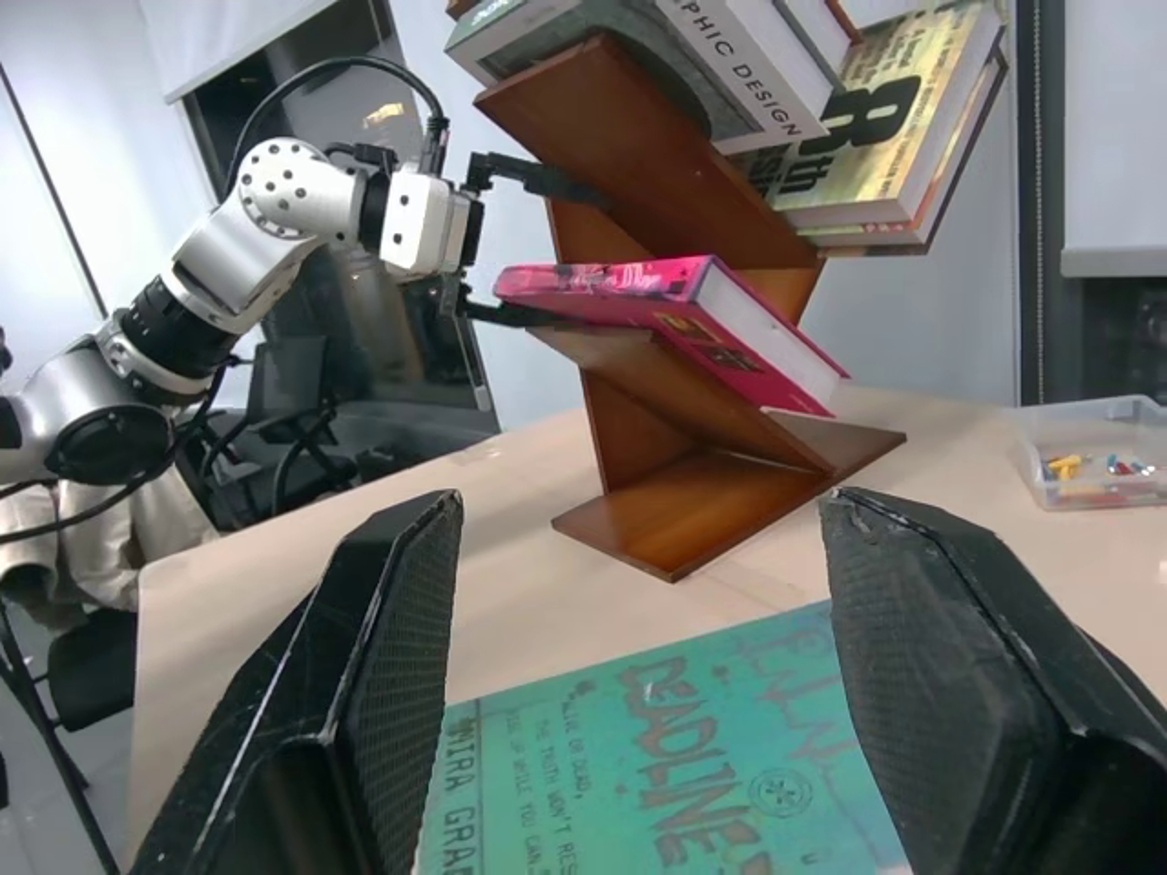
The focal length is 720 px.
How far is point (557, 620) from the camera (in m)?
0.49
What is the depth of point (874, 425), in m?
0.71
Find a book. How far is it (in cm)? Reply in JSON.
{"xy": [686, 299], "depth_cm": 38.9}
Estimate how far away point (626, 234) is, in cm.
60.5
